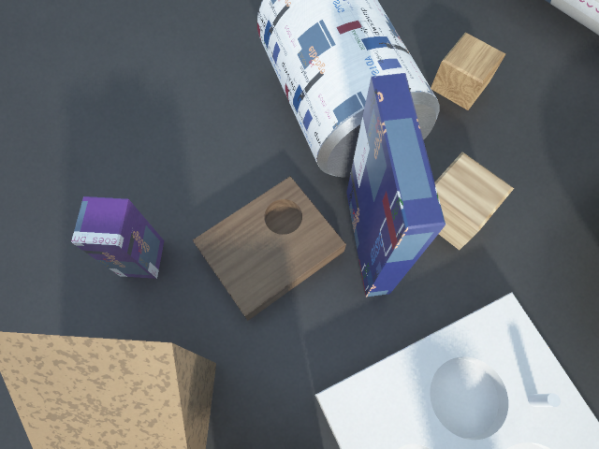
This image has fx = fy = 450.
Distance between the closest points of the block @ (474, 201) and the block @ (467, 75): 5.5 cm
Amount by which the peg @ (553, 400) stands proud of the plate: 1.9 cm
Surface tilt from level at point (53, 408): 52°
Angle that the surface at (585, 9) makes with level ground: 79°
